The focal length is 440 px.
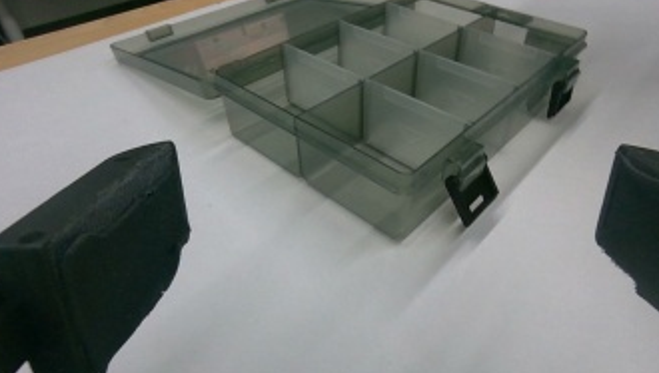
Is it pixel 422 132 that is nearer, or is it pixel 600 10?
pixel 422 132

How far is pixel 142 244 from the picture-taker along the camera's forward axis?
7.6 centimetres

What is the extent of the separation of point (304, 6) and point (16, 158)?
0.269m

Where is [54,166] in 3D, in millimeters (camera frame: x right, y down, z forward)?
(-147, -11, 243)

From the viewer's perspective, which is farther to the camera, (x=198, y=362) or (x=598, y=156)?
(x=598, y=156)

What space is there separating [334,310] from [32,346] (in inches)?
4.67

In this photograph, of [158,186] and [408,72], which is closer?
[158,186]

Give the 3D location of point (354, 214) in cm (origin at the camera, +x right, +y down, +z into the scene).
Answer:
(1.2, 1.3, 20.9)

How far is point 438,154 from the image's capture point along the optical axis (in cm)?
17.1

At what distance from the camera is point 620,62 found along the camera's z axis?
322mm

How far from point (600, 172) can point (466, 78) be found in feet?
0.293

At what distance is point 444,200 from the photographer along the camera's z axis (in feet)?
0.685

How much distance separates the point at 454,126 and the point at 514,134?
2.91 inches

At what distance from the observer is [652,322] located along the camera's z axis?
6.29 inches

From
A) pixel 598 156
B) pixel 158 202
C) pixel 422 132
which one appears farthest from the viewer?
pixel 598 156

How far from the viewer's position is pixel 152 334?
167 millimetres

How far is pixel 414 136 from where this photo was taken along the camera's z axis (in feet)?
0.710

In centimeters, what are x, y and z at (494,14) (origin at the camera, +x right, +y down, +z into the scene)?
(11.8, -12.4, 30.1)

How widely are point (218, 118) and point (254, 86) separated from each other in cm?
3.6

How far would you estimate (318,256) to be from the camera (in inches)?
7.54

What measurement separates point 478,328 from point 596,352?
43 millimetres

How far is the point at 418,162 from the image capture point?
22.2cm

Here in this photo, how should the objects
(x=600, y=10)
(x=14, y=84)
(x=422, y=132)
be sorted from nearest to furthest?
1. (x=422, y=132)
2. (x=14, y=84)
3. (x=600, y=10)
